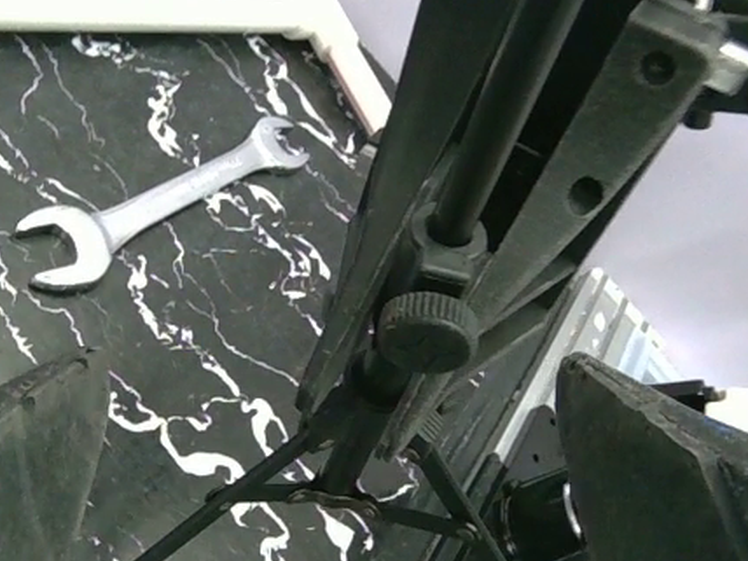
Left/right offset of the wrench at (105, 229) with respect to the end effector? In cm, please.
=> Maybe 12.4 cm to the left.
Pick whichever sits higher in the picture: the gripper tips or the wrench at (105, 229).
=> The wrench at (105, 229) is higher in the picture.
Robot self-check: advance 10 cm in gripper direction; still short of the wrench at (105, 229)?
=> Yes.
